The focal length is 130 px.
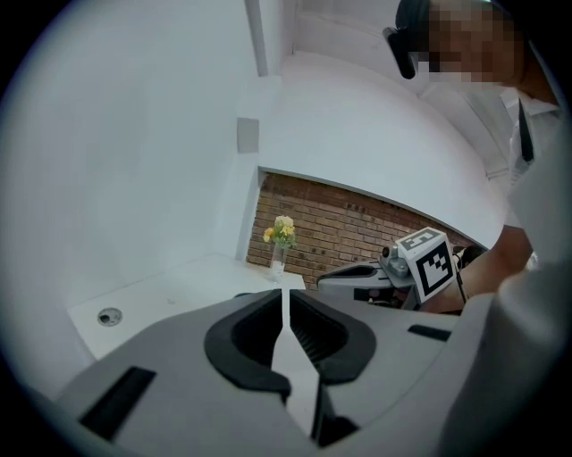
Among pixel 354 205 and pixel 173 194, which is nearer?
pixel 173 194

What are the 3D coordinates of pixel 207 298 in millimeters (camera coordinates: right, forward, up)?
(-258, 382, -234)

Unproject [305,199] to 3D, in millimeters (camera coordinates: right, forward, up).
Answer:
(153, 1030, 224)

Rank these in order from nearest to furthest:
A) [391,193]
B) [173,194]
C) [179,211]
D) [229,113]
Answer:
[173,194]
[179,211]
[229,113]
[391,193]

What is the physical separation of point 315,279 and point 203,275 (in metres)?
0.820

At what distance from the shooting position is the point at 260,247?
3.405 ft

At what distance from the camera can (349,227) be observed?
1.027m

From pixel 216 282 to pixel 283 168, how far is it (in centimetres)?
78.8

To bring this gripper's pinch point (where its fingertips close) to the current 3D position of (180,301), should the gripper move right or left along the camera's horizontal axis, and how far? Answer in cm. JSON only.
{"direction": "left", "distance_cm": 32.6}

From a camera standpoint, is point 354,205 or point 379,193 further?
point 354,205

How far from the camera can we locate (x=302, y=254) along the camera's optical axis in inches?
40.72

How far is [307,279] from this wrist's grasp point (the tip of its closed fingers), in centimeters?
100.8

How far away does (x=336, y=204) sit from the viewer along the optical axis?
1.026 metres

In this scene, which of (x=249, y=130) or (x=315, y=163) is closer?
(x=249, y=130)

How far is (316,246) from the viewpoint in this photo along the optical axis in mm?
1032

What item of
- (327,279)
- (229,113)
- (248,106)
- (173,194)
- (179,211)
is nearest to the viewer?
(327,279)

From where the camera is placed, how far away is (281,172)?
0.924 m

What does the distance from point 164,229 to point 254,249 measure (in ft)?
2.244

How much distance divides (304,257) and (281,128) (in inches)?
39.14

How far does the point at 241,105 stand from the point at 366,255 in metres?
1.441

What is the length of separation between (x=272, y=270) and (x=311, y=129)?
1000 mm

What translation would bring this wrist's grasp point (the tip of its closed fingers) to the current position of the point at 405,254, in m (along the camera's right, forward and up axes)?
(0.149, 0.032, 0.018)

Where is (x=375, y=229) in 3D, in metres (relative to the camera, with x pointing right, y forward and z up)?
(0.768, 1.024, -0.014)

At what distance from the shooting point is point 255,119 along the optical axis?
66.1 cm

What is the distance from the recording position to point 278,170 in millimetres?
911

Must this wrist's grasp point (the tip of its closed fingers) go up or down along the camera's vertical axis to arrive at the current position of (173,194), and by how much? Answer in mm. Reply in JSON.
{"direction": "up", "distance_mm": 185}

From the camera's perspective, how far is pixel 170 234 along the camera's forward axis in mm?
444
